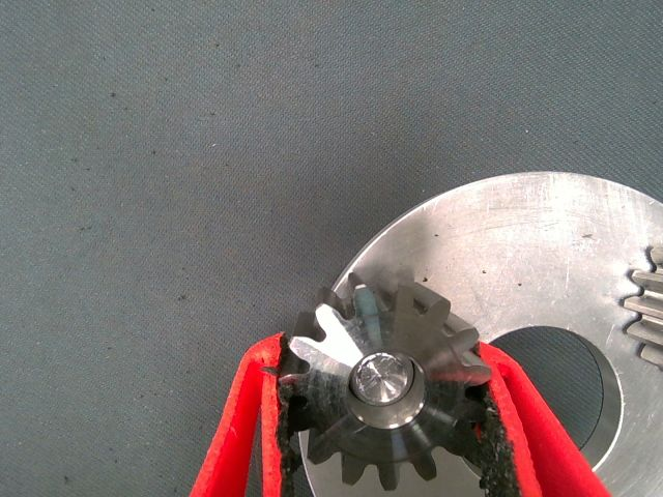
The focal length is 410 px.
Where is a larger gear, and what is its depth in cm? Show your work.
Pixel: (380, 378)
Edges: (284, 370), (472, 396)
Size in pixels = sqrt((472 - 284)^2 + (396 - 370)^2) = 190 px
True size: about 3.8 cm
Distance = focal length * true size / size in pixels = 410 * 3.8 / 190 = 8.2 cm
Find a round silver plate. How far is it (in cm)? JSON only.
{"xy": [535, 249], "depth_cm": 11.0}
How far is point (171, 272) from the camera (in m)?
0.119
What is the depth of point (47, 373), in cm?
12.0
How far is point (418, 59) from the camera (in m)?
0.118
